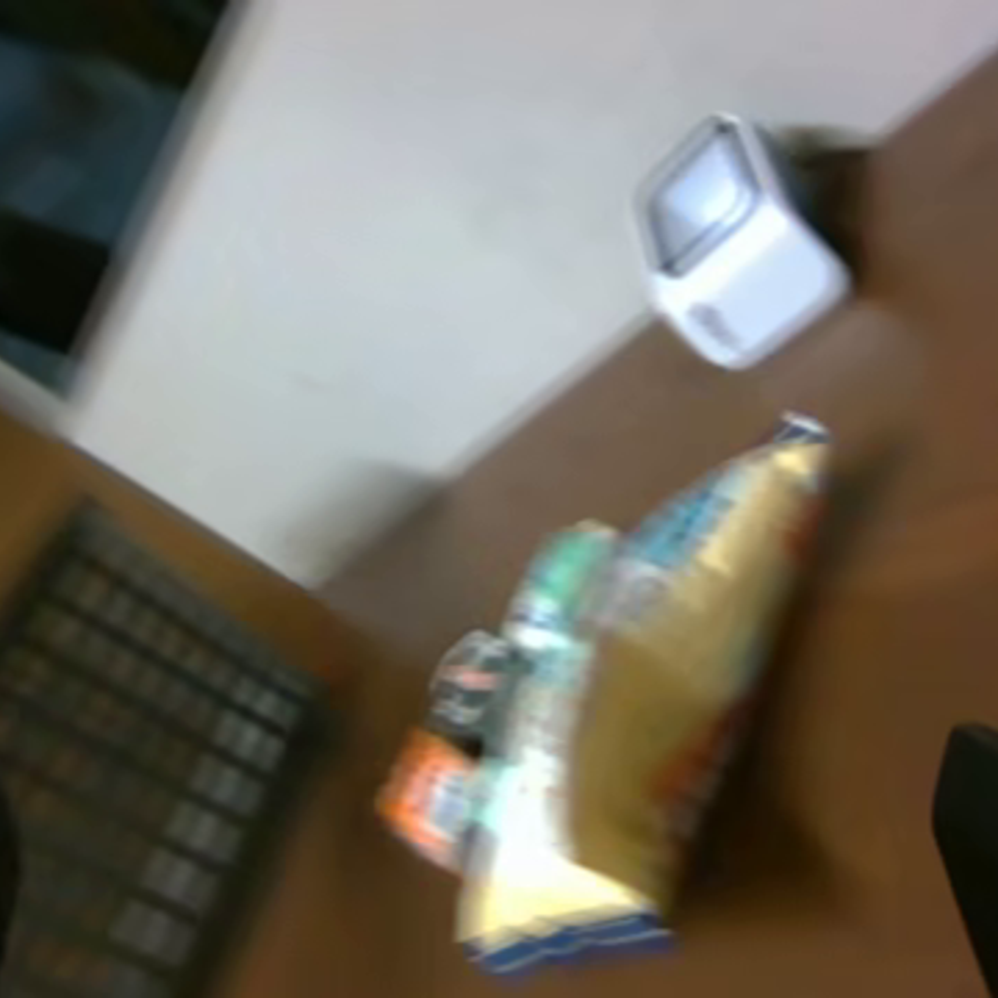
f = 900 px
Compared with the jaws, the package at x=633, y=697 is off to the right.
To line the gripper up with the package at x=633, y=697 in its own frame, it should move 0.059m to the right and 0.116m down.
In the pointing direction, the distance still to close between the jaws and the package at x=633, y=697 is 0.175m.
